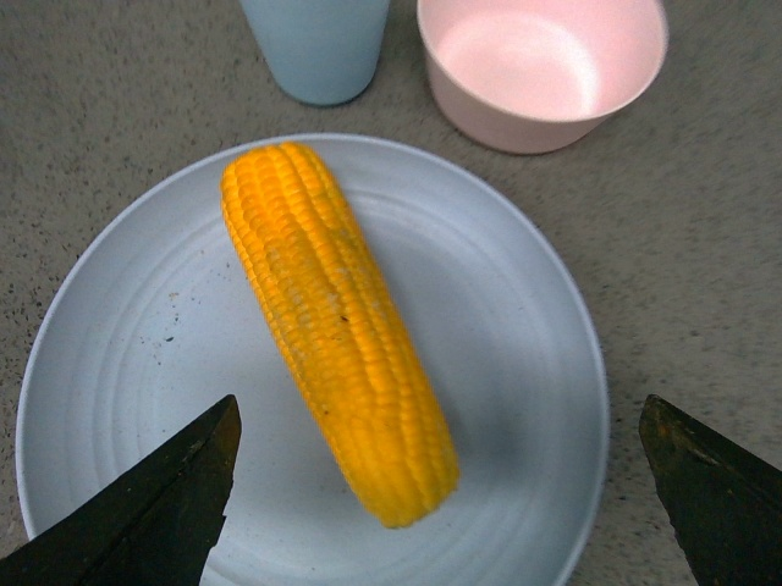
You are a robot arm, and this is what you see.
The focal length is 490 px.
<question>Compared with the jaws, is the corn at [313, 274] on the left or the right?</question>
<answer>left</answer>
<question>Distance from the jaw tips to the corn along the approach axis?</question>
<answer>7.9 centimeters</answer>
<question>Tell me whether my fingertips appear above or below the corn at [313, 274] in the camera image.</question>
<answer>below</answer>
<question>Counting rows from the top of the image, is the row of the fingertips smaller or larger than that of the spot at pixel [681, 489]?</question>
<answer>smaller</answer>
